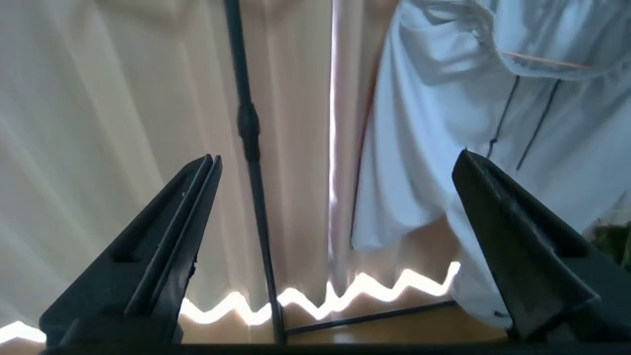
the point at (417, 114) camera range	627 mm
point-to-point distance the point at (417, 114)–the point at (58, 159)	734 mm
closer to camera (the point at (427, 337) vs the point at (55, 248))	the point at (55, 248)
larger camera distance the point at (90, 19) or the point at (58, 159)	the point at (58, 159)
the point at (596, 30) range from camera	437 mm
real distance the point at (310, 229) to the point at (427, 337)	536 mm
